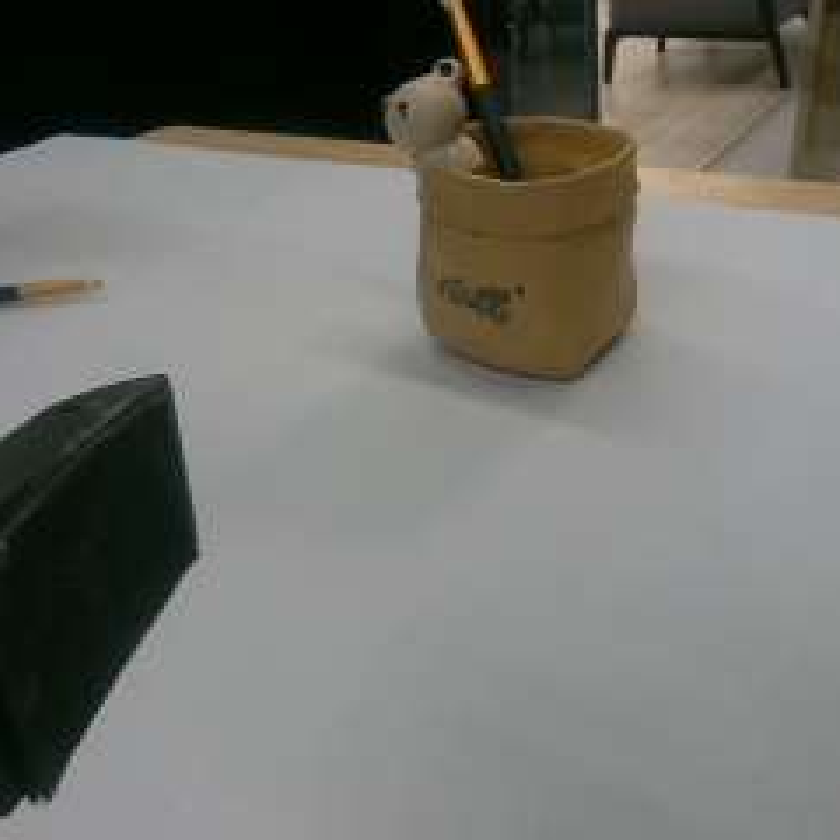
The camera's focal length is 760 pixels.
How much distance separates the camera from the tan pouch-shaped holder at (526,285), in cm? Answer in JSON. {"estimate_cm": 26.2}
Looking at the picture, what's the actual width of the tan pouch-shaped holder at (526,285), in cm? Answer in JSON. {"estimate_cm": 7.7}
